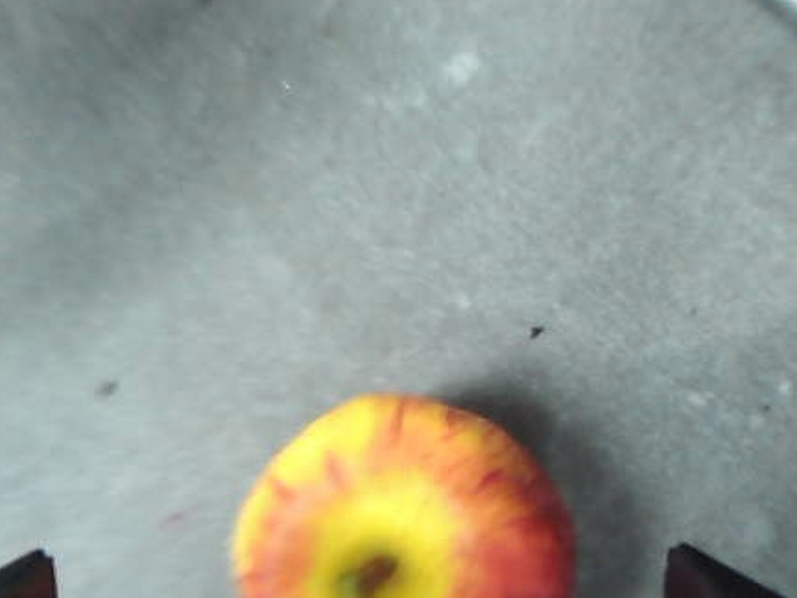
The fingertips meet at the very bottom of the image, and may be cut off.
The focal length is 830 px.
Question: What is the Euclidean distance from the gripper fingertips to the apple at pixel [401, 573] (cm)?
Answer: Something like 3.4 cm.

